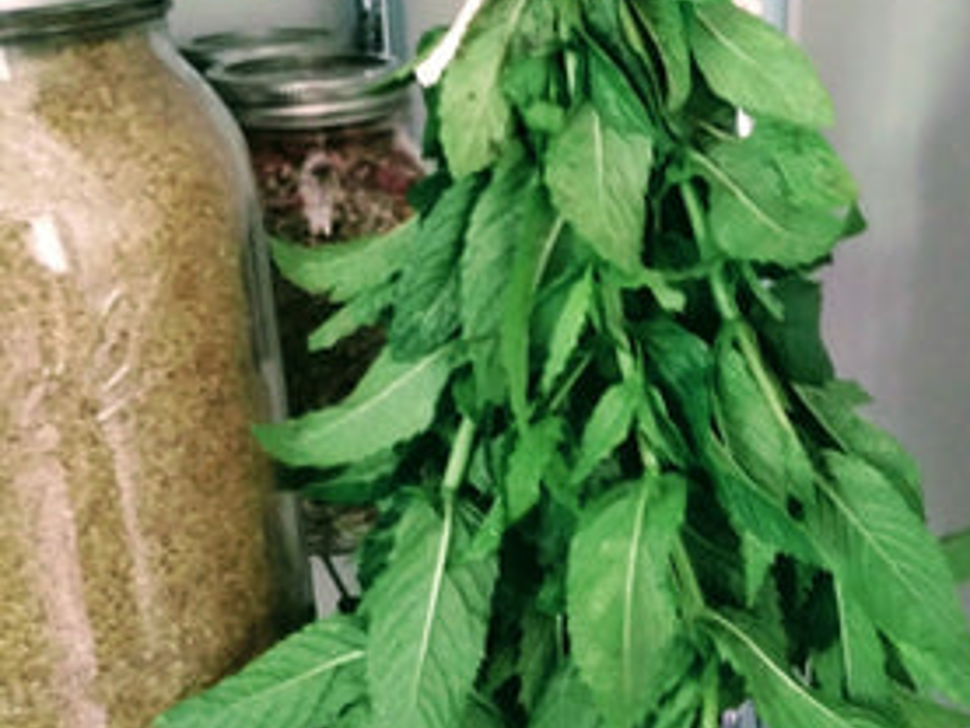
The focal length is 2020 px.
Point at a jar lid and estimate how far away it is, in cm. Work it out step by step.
Pixel: (309, 89)
Edge pixels: (215, 89), (407, 89)
Size in the image = 407 − 215 = 192 px
Actual size ≈ 6.2 cm
Depth = focal length × actual size / size in the image = 2020 × 6.2 / 192 = 65.2 cm
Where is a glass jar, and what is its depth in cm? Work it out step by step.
Pixel: (323, 197)
Edge pixels: (320, 50), (334, 544)
Size in the image = √((334 − 320)² + (544 − 50)²) = 494 px
Actual size ≈ 16.2 cm
Depth = focal length × actual size / size in the image = 2020 × 16.2 / 494 = 66.2 cm
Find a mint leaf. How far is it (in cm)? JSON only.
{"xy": [425, 645], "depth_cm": 52.4}
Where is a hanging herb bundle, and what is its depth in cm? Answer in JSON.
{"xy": [593, 470], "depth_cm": 52.1}
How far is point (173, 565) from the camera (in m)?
0.57
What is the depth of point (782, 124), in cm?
50.9
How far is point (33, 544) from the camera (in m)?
0.55
